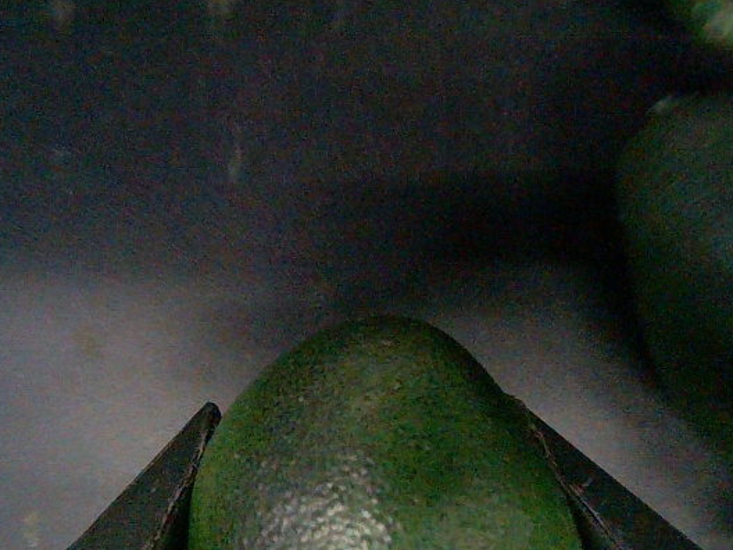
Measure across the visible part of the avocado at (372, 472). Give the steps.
Physical size ≈ 4.9 cm
Endpoints: (197, 472), (553, 472)
Size in the image = 553 - 197 = 356 px
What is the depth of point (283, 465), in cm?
6.7
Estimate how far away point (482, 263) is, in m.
0.13
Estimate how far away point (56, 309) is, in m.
0.14
